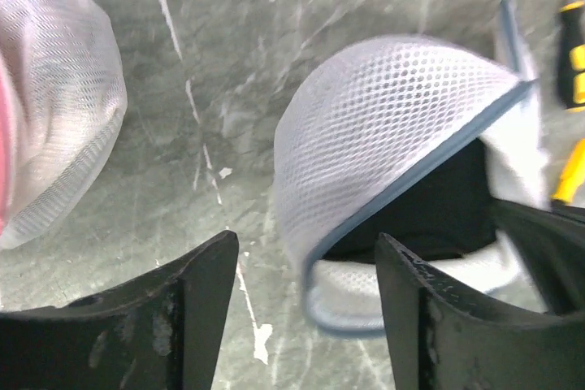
<question>If the gripper were to line up with the laundry bag at pixel (51,93), would it shift left or right?</question>
<answer>left</answer>
<question>would 0.057 m of forward travel leave the gripper short of the laundry bag at pixel (51,93)
Write 1 for yes and 0 for no.</question>
<answer>0</answer>
